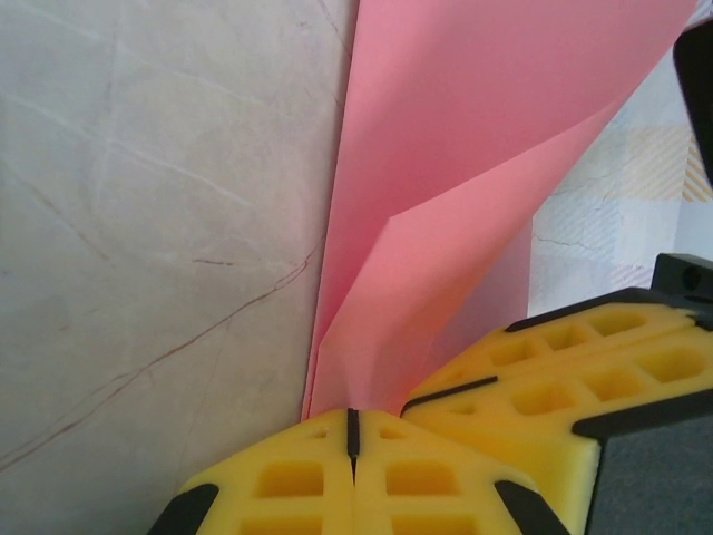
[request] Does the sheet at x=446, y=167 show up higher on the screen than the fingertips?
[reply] yes
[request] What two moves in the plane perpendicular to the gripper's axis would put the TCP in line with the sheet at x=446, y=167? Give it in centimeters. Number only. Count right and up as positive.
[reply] [2.1, 5.0]
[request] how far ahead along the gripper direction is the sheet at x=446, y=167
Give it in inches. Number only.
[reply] 1.2
